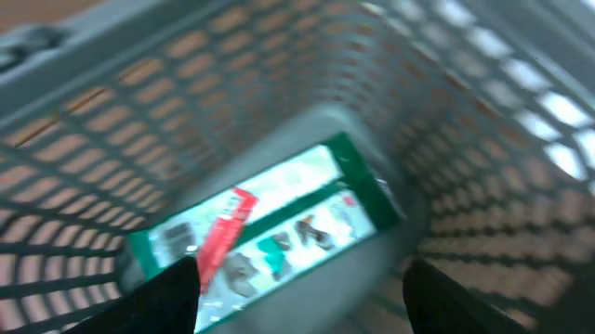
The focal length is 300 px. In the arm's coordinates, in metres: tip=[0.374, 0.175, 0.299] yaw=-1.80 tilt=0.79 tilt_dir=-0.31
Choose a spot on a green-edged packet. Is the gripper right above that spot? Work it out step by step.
Green-edged packet: pixel (307, 213)
Spot straight below the gripper: (280, 271)
Error right in the picture ~ 0.031 m
Error up in the picture ~ 0.068 m
Picture right, in the arm's axes = (cos(yaw), sin(yaw)) = (cos(-1.80), sin(-1.80)) = (-0.227, -0.974)
Picture up, in the arm's axes = (-sin(yaw), cos(yaw)) = (0.974, -0.227)
Move = error right * picture right + error up * picture up = 0.031 * (-0.227, -0.974) + 0.068 * (0.974, -0.227) = (0.059, -0.046) m
New position = tip + move = (0.374, 0.175) + (0.059, -0.046) = (0.433, 0.129) m
Length of the move = sqrt(0.059**2 + (-0.046)**2) = 0.075 m
Lined up (within 0.02 m)? 0.075 >= 0.02, so no
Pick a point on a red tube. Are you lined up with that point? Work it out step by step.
Red tube: pixel (221, 231)
Spot straight below the gripper: (280, 271)
Error right in the picture ~ -0.070 m
Error up in the picture ~ 0.045 m
Picture right, in the arm's axes = (cos(yaw), sin(yaw)) = (cos(-1.80), sin(-1.80)) = (-0.227, -0.974)
Picture up, in the arm's axes = (-sin(yaw), cos(yaw)) = (0.974, -0.227)
Move = error right * picture right + error up * picture up = -0.070 * (-0.227, -0.974) + 0.045 * (0.974, -0.227) = (0.060, 0.058) m
New position = tip + move = (0.374, 0.175) + (0.060, 0.058) = (0.434, 0.233) m
Length of the move = sqrt(0.060**2 + 0.058**2) = 0.083 m
Lined up (within 0.02 m)? 0.083 >= 0.02, so no
